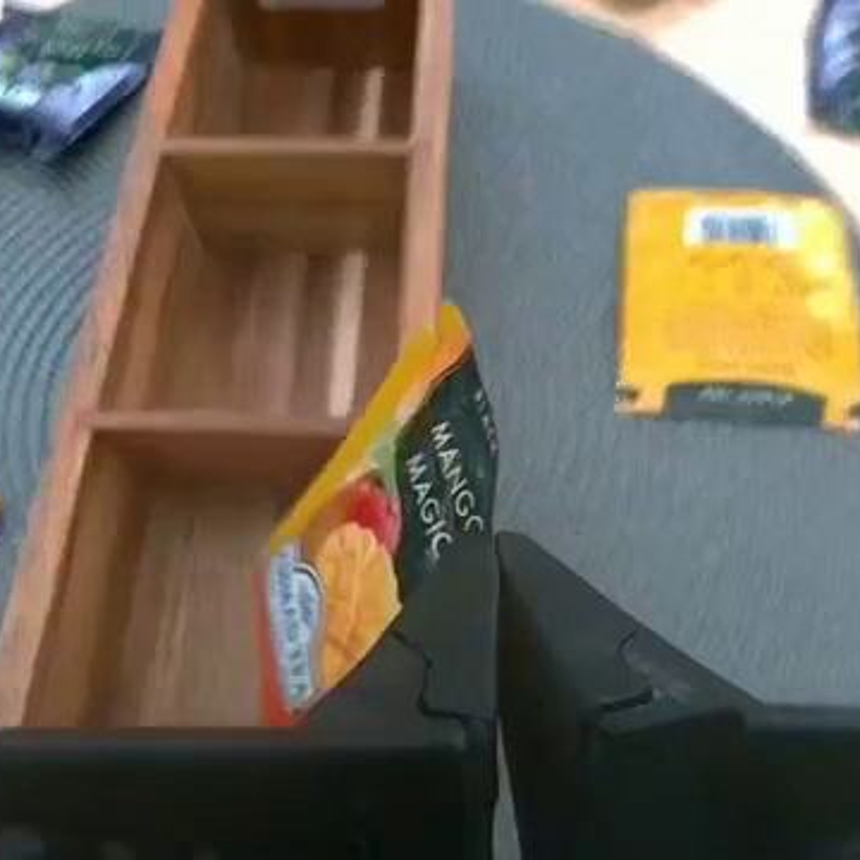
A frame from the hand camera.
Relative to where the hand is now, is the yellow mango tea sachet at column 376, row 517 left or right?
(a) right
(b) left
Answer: (b) left
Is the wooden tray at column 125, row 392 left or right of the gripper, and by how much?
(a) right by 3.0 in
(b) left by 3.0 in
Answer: (b) left by 3.0 in
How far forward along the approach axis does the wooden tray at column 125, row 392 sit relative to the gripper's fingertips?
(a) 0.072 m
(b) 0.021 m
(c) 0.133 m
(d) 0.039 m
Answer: (a) 0.072 m
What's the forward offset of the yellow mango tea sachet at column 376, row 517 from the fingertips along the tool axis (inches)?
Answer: 0.7 in
